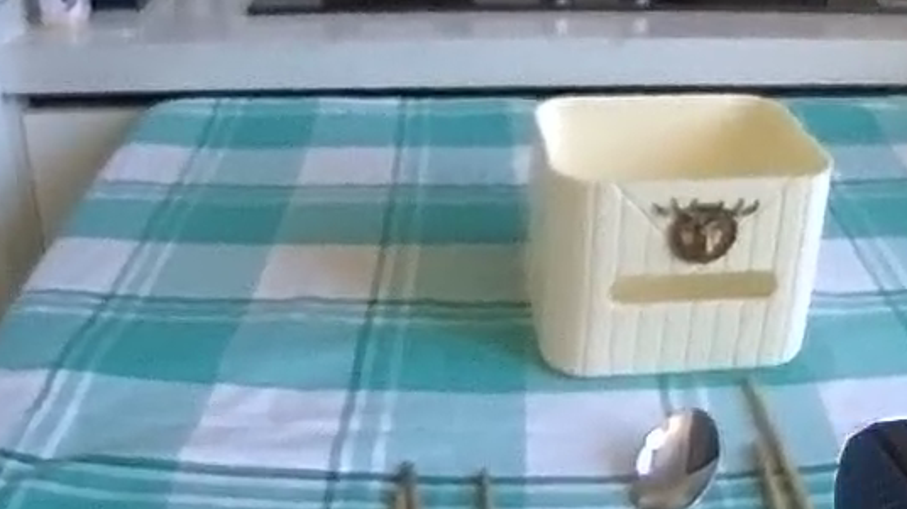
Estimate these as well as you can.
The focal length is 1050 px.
Input: Trimming one side off the image so that the cream utensil box at [677, 213] stays in, which side goes, the left or right?
Output: left
Input: Which side border of the image, left or right, has more space between it and the cream utensil box at [677, 213]?
Output: left
